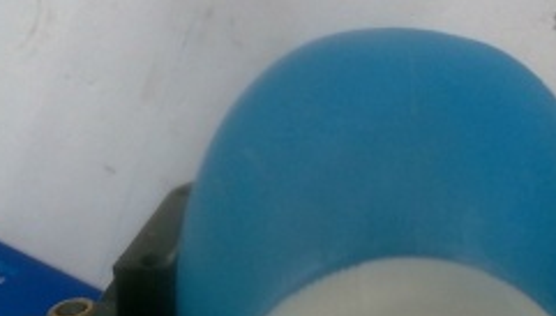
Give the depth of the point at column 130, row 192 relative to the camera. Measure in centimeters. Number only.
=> 23.0
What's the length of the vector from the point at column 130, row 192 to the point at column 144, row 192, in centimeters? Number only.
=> 0.7
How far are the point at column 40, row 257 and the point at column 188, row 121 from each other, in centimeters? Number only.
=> 10.0
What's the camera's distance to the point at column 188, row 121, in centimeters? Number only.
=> 22.1
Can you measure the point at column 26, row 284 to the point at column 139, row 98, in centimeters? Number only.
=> 9.6
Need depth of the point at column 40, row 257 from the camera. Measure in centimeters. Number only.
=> 24.2
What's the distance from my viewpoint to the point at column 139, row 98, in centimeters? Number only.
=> 22.2
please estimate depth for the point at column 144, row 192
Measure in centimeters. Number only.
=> 22.9
